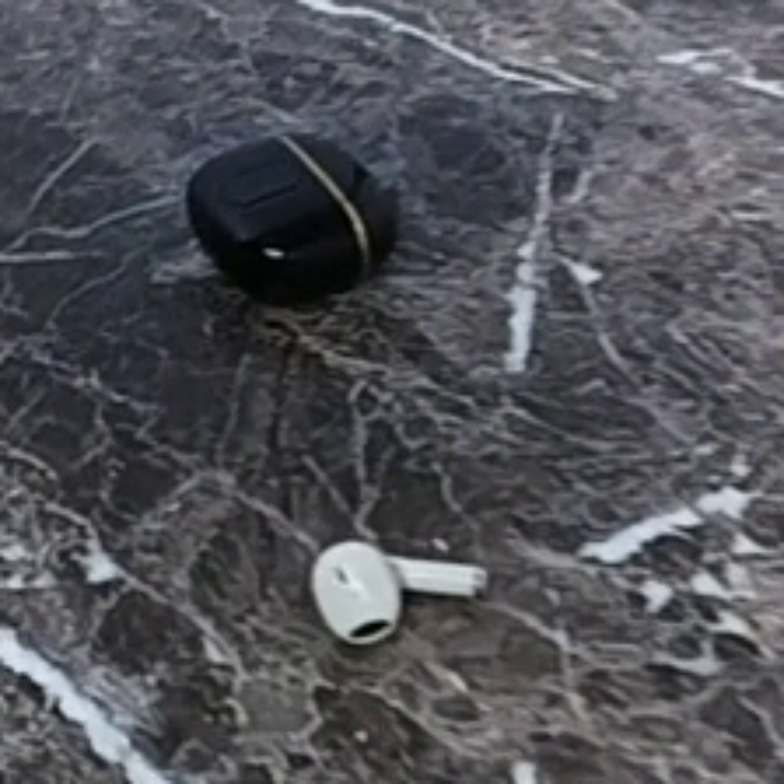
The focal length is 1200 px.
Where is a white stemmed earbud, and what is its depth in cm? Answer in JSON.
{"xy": [358, 582], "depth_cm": 21.7}
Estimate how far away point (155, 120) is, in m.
0.34
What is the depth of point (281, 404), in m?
0.26
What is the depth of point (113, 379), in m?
0.27
